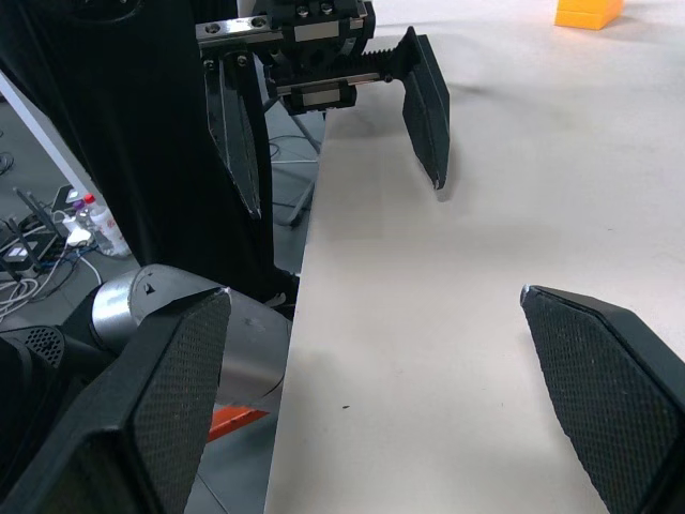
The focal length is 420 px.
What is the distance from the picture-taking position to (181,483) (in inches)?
2.67

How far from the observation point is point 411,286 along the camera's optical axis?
14.6cm

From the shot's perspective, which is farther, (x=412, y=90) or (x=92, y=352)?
(x=92, y=352)

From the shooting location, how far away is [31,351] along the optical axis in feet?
0.905

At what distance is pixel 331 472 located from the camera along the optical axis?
0.106 meters

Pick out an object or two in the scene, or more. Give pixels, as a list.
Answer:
- yellow-orange cube (588, 12)

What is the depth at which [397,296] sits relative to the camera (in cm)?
14.3

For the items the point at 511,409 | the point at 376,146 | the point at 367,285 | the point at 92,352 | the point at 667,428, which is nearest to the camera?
the point at 667,428

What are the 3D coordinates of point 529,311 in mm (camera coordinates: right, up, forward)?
(45, -13, 98)

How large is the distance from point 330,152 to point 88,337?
25.8 centimetres

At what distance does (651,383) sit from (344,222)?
127mm

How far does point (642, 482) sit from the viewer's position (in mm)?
63

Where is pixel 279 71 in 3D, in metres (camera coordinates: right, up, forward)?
(-0.025, 0.083, 0.188)

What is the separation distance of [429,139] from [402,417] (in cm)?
10.6

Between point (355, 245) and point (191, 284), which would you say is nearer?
point (355, 245)

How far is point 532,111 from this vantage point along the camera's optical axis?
0.210 meters

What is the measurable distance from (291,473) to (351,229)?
0.095 meters

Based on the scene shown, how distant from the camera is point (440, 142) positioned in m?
0.163
